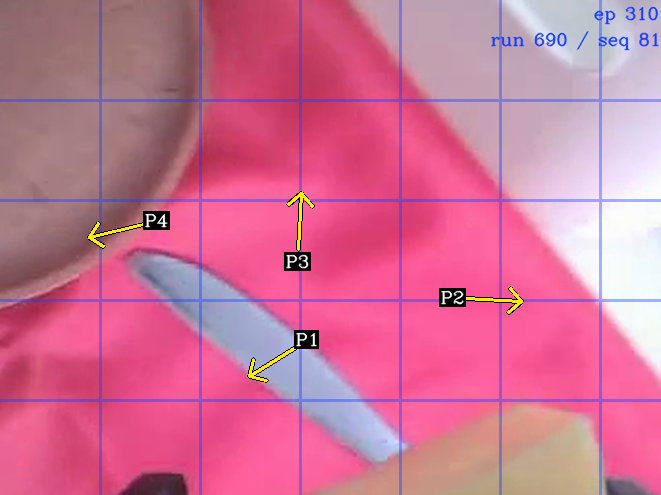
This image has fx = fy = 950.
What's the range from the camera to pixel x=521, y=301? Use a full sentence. The picture puts pixel x=521, y=301 at a depth of 28.5 centimeters.
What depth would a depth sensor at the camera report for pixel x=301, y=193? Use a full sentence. Measured from the camera, pixel x=301, y=193 is 28.9 centimeters away.
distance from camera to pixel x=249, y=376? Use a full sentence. Along the camera's viewing axis, pixel x=249, y=376 is 27.5 centimeters out.
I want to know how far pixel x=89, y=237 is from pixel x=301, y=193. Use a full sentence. distance from pixel x=89, y=237 to pixel x=301, y=193 is roughly 6.3 centimeters
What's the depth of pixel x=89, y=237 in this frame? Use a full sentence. In this image, the depth of pixel x=89, y=237 is roughly 27.2 centimeters.
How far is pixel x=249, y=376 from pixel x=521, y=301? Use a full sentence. The direct distance between pixel x=249, y=376 and pixel x=521, y=301 works out to 8.4 centimeters.
